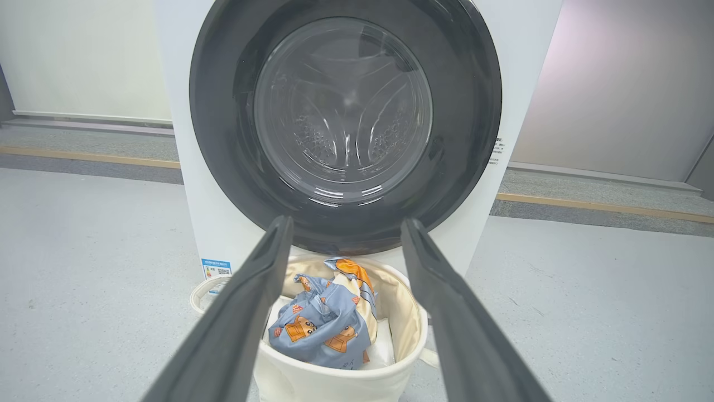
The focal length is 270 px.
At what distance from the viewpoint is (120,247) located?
0.886m

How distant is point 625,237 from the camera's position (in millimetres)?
1181

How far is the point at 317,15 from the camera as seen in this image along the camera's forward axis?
1.287ft

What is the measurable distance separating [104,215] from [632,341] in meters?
1.788

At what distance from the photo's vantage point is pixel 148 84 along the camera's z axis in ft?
4.291

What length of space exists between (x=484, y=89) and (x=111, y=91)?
68.17 inches

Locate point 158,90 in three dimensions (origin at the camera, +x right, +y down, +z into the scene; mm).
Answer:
(-966, -520, 1314)

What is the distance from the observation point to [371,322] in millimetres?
473

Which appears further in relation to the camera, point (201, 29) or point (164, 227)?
point (164, 227)

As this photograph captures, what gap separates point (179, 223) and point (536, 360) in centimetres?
120.6

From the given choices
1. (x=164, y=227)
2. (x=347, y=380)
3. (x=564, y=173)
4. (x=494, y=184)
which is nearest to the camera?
(x=347, y=380)

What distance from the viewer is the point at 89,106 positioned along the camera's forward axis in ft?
4.479

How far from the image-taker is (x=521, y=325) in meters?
0.727

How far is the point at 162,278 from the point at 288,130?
0.632 meters

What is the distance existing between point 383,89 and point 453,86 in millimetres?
107

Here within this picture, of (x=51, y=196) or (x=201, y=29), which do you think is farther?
(x=51, y=196)

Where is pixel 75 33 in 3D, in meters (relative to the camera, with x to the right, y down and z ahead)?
(-1.302, -0.763, 1.185)

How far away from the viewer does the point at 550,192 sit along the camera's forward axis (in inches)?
50.35

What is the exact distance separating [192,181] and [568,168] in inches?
70.53

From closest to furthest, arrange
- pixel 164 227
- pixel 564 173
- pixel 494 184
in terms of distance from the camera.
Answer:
1. pixel 494 184
2. pixel 164 227
3. pixel 564 173

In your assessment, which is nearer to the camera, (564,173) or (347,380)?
(347,380)

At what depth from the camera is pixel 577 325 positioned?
739 mm

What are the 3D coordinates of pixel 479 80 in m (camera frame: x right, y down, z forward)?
(0.179, -0.168, 0.393)
